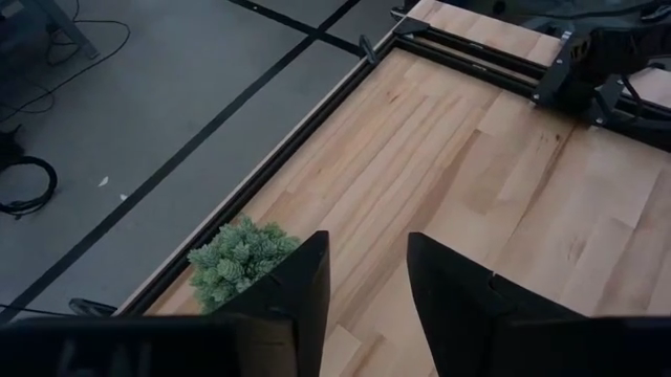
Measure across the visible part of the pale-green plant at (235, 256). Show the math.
True span ≈ 13.3 cm
Endpoints: (193, 287), (278, 225)
Span in pixels = sqrt((278 - 193)^2 + (287 - 225)^2) = 105 px
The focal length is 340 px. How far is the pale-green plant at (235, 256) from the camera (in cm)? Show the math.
Depth = focal length * true span / span in pixels = 340 * 13.3 / 105 = 43.1 cm
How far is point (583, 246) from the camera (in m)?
0.511
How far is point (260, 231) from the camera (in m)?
0.455
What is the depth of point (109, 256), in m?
1.545
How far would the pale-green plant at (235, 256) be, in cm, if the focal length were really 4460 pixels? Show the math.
Depth = focal length * true span / span in pixels = 4460 * 13.3 / 105 = 564.9 cm
